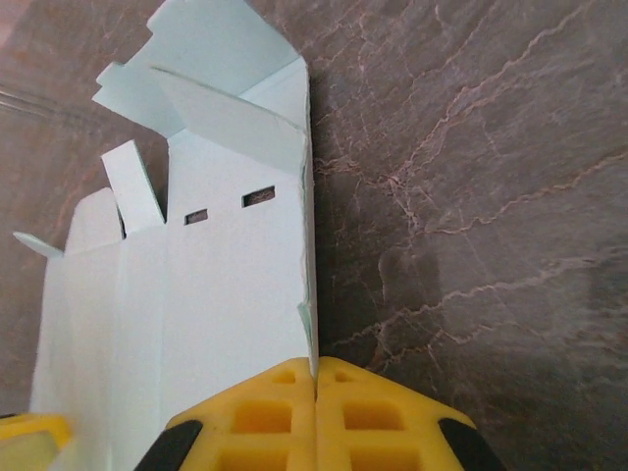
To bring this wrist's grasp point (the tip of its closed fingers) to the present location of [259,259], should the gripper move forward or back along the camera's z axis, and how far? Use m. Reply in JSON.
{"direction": "forward", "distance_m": 0.053}

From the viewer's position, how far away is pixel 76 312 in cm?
25.3

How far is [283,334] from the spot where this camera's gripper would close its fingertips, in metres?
0.043

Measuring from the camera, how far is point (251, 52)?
0.142 m

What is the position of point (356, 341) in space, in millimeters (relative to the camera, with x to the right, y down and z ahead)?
(12, 34, 117)

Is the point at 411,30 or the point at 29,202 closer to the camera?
the point at 411,30

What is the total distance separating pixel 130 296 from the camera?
0.207 m

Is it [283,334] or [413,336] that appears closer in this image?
[413,336]

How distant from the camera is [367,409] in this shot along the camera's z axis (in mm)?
71

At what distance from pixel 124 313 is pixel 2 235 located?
319mm

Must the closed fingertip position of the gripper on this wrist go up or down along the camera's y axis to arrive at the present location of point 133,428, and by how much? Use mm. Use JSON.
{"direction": "down", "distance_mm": 62}

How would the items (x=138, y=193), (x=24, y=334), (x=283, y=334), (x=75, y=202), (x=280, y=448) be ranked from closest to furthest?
1. (x=280, y=448)
2. (x=283, y=334)
3. (x=138, y=193)
4. (x=75, y=202)
5. (x=24, y=334)

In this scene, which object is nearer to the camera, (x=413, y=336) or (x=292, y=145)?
(x=413, y=336)

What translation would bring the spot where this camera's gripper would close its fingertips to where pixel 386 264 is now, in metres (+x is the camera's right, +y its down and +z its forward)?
(0.020, -0.026, 0.020)

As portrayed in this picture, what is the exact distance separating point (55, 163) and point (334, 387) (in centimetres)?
35.1

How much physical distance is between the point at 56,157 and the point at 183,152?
211 mm

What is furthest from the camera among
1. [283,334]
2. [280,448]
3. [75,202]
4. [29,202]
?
[29,202]

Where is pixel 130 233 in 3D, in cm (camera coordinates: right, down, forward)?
(-10.5, 0.0, 21.4)

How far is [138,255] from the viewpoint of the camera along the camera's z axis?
0.677 ft

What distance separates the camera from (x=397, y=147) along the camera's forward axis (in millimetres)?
116

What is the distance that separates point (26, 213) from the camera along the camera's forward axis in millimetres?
364

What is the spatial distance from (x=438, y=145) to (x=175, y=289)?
13.5 centimetres

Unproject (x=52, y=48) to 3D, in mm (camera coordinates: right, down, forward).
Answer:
(-261, -180, 373)

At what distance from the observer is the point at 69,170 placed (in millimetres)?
302

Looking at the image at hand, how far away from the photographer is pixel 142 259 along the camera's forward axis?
20.3 cm

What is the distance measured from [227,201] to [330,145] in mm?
55
